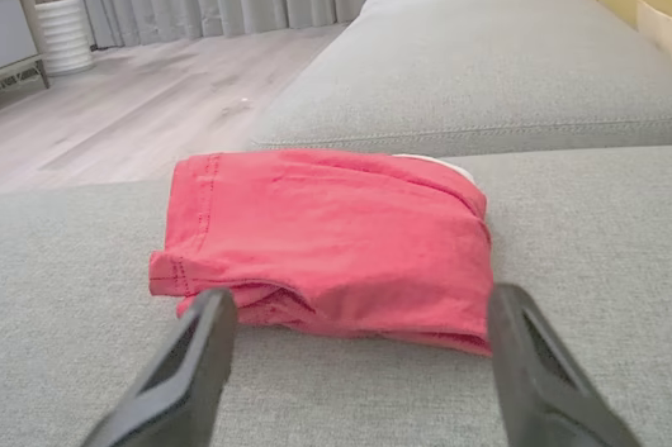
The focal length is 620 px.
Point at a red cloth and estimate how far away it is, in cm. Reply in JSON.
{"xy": [342, 239], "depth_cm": 26.7}
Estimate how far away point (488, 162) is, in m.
0.467
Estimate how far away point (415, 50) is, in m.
0.899
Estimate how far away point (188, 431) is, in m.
0.082
